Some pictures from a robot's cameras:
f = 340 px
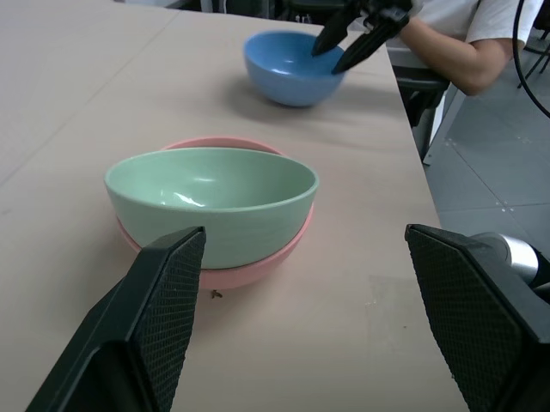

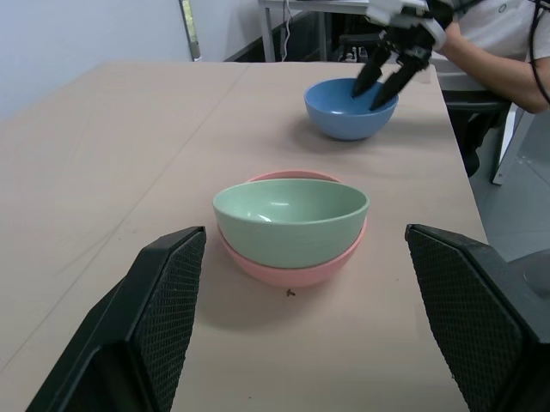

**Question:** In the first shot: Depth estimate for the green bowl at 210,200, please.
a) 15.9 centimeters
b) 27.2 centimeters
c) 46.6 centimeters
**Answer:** b

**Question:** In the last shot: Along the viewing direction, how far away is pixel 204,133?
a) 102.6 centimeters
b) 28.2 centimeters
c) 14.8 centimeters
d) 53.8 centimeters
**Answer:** d

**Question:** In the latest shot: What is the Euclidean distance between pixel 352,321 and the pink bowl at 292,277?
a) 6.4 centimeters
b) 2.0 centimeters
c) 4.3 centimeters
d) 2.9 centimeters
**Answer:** a

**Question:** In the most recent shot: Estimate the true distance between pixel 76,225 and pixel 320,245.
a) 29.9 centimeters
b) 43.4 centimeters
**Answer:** a

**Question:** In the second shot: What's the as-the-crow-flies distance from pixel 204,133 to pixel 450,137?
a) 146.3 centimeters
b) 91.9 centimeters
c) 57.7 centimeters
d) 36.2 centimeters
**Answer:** d

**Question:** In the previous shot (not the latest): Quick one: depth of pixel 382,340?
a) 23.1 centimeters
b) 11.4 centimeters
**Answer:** a

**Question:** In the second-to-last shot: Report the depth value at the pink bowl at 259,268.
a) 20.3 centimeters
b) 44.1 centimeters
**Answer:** a

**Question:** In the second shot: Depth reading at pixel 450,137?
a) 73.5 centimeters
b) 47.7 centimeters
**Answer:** b

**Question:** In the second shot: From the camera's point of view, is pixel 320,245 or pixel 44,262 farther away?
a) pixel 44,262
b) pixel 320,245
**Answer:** a

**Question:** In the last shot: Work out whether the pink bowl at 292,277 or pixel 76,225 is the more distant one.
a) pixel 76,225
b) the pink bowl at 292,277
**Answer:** a

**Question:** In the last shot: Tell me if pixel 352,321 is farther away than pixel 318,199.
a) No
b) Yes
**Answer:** a

